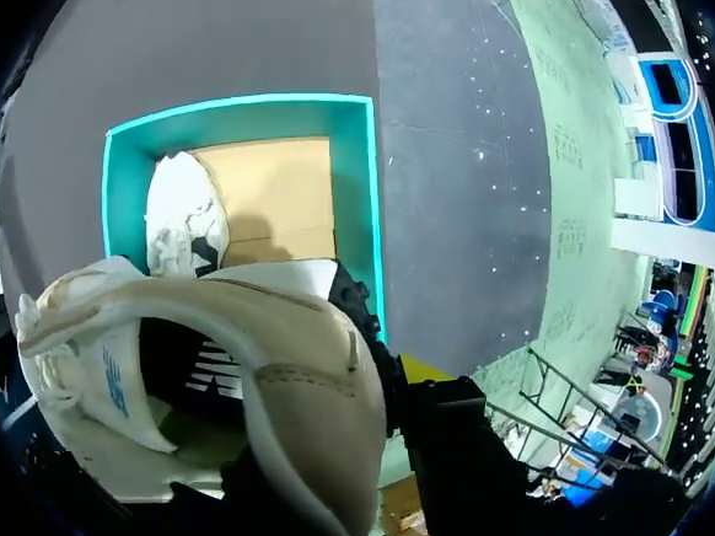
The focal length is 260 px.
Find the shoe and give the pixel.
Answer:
[221,385]

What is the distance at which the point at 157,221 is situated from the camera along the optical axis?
0.236 metres

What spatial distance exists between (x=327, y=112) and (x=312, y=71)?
0.161 m

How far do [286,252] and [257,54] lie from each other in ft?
1.102

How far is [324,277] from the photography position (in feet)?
0.419

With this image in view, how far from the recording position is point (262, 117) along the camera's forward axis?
248 millimetres

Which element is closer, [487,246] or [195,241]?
[195,241]

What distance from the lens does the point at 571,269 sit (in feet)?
6.782

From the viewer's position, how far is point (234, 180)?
1.077ft

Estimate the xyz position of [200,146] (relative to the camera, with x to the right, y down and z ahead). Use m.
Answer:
(-0.228, -0.170, 0.296)

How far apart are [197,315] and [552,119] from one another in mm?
2851

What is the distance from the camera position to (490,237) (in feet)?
4.764

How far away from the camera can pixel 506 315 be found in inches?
65.22

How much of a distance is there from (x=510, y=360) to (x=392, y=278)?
5.000 ft

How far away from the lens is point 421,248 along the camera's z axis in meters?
1.303

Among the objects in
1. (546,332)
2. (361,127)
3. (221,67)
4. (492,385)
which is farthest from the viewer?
(546,332)

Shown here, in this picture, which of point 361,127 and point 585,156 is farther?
point 585,156

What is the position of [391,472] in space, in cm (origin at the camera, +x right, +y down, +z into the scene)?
(24.8, 171.6, 167.2)
